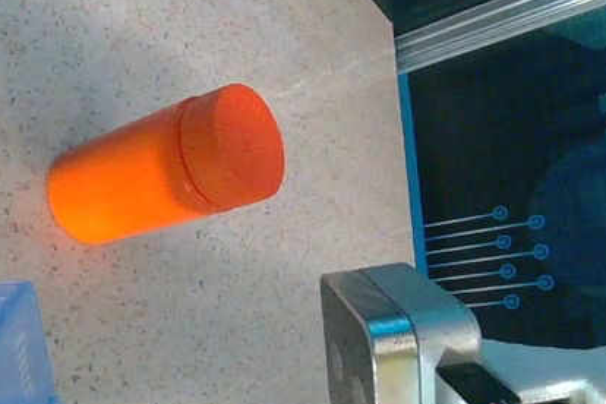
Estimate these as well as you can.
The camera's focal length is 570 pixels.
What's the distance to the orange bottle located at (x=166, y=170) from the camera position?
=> ~23.6 cm
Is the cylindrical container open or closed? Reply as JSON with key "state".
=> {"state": "closed"}
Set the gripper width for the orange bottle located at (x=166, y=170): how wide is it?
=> ~4.9 cm
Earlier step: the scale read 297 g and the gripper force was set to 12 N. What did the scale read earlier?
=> The scale read 297 g.
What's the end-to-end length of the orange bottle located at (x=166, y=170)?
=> ~12.0 cm
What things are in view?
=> There is an orange cylindrical container on a speckled surface, a translucent blue plastic item, a metallic gripper part and a dark panel with blue circuit-like lines.
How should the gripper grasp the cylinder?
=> Across its sides, near the middle
